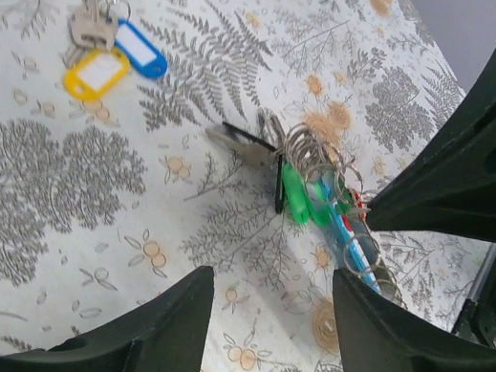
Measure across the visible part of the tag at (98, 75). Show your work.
Physical size ≈ 2.3 cm
Edges: (84, 58), (110, 88)
Size in pixels = √((110 - 84)² + (88 - 58)²) = 40 px
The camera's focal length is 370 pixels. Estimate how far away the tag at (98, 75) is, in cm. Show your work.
Distance from the camera = focal length · physical size / size in pixels = 370 · 2.3 / 40 = 21.3 cm
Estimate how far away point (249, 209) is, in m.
0.270
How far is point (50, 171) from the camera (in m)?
0.199
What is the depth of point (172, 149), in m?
0.248
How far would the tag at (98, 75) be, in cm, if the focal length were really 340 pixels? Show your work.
Distance from the camera = focal length · physical size / size in pixels = 340 · 2.3 / 40 = 19.5 cm
